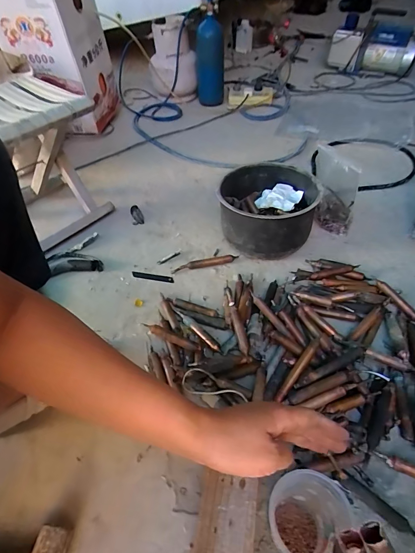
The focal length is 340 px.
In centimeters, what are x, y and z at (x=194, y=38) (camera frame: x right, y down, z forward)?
(-4.9, -88.3, 124.8)

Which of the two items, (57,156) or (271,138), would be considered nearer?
(57,156)

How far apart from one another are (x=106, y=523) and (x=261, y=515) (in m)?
0.21

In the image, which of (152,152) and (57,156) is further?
(152,152)

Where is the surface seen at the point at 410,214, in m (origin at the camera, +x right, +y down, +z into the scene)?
(0.538, -0.164, 0.893)

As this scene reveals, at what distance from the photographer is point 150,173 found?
3.439 ft

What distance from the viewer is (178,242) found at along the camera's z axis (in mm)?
857

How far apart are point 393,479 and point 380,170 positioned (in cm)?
91.8

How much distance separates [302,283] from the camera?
72.0 cm

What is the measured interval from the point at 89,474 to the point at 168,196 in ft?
2.36

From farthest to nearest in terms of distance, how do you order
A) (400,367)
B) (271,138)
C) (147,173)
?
(271,138) → (147,173) → (400,367)

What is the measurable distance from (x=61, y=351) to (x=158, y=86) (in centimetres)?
140.0

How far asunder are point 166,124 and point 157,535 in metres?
1.27

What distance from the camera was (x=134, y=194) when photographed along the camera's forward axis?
98.0 centimetres

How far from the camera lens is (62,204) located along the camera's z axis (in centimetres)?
101.9

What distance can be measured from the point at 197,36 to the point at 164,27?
124mm

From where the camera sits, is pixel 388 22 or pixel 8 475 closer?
pixel 8 475

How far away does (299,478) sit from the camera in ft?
1.28

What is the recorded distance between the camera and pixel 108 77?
4.132 ft

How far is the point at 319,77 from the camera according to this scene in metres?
1.62

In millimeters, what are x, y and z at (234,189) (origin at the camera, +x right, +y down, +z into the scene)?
(67, -219, 849)

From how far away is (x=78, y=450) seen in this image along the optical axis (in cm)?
51.8

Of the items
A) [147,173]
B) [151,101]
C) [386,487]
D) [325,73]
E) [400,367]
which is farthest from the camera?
[325,73]
